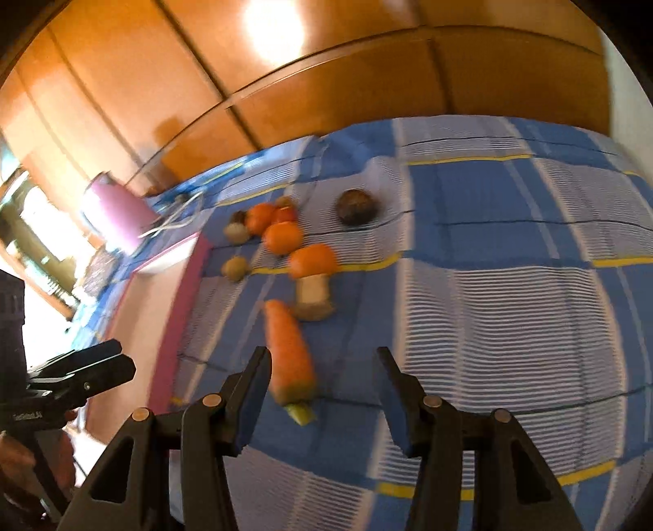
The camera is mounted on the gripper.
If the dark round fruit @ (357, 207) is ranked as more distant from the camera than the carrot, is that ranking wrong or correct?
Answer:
Correct
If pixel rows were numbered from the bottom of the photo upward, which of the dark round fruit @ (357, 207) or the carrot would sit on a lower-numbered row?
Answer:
The carrot
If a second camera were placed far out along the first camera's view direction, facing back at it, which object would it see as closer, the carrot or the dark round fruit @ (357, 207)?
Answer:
The dark round fruit
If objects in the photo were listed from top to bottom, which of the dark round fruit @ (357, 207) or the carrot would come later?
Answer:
The carrot
